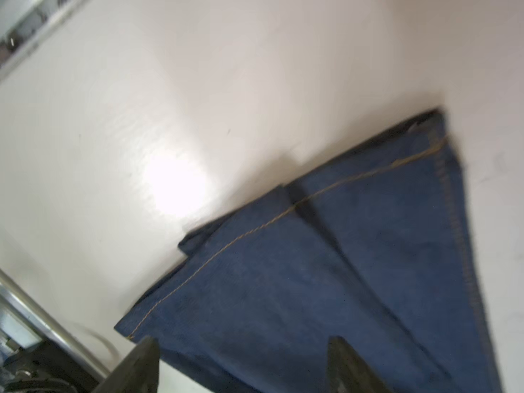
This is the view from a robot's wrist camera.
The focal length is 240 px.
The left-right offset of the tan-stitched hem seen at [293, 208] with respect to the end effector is 3.1 cm right.
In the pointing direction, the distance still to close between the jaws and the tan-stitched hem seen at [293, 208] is 6.8 cm.
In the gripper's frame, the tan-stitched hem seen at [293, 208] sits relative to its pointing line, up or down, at 2.6 cm up.
